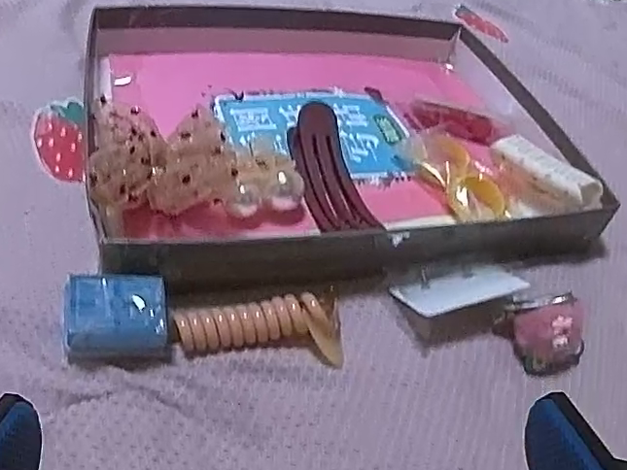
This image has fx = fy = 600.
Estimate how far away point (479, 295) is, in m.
0.281
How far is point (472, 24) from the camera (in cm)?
54.2
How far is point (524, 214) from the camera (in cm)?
35.4
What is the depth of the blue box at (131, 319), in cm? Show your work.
Actual size ≈ 4.4 cm
Opposite edges: (63, 319), (171, 319)
Size in the image = 171 - 63 = 108 px
Distance from the camera = focal length · actual size / size in the image = 600 · 4.4 / 108 = 24.4 cm
